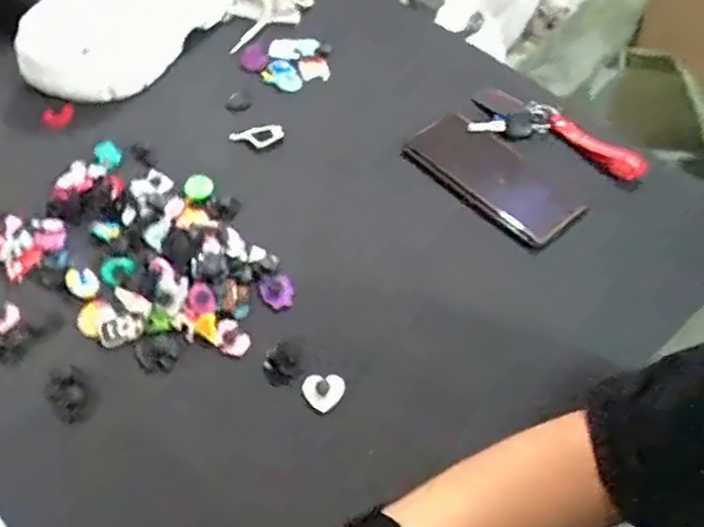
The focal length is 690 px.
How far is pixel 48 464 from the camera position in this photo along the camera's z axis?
0.47 metres

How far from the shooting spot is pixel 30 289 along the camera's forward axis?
54.1cm

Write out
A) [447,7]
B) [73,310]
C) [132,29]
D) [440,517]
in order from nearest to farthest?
[440,517], [73,310], [132,29], [447,7]

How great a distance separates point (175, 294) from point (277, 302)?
7.8 centimetres

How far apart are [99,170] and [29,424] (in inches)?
9.32

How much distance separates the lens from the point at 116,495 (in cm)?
48.1

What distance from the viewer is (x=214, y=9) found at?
732 millimetres

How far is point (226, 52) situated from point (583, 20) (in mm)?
494

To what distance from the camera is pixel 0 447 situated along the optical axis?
18.50 inches

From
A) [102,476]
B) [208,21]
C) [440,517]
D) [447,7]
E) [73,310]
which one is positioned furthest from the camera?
[447,7]

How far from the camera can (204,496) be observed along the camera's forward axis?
1.623ft

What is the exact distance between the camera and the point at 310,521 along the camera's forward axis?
19.50 inches

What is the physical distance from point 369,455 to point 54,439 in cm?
22.0

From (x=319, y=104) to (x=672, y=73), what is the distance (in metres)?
0.60

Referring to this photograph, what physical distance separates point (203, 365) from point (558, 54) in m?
0.75

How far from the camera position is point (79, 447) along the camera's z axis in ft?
1.58

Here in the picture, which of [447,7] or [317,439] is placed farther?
[447,7]

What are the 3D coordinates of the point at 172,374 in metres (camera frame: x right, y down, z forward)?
(-0.131, 0.081, 0.504)

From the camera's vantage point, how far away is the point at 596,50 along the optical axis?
3.389ft

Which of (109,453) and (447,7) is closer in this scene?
(109,453)

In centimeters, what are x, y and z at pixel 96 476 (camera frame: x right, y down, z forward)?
(-17.7, 14.8, 48.2)

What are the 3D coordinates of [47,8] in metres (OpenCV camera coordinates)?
(-0.276, -0.231, 0.627)

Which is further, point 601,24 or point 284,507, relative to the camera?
point 601,24
